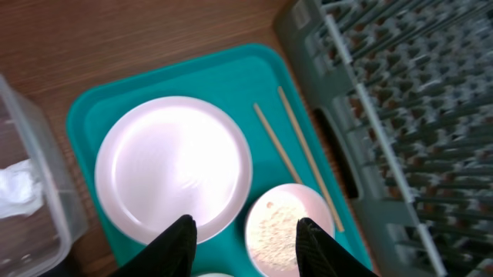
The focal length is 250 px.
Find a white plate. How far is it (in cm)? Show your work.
Position in the image: (173, 161)
Opposite edges: (95, 171), (252, 168)
Size in pixels = √((252 − 95)² + (171 − 168)²) = 157 px
Physical size ≈ 18.6 cm
Depth = focal length × physical size ÷ size in pixels = 250 × 18.6 ÷ 157 = 29.6 cm
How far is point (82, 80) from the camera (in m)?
0.317
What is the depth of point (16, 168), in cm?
26.5
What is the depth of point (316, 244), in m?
0.071
